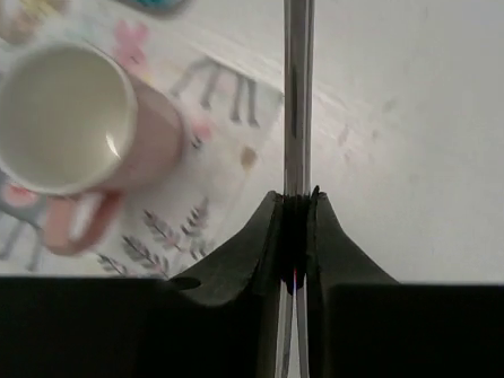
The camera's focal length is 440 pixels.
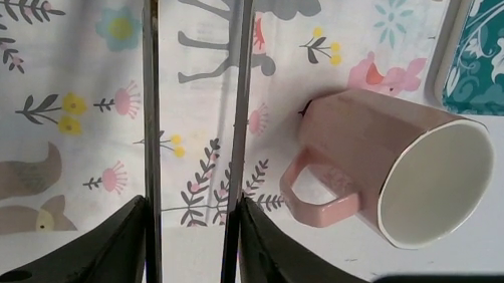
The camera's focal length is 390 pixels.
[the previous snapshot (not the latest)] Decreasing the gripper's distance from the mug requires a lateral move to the left.
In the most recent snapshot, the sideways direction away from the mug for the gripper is left.
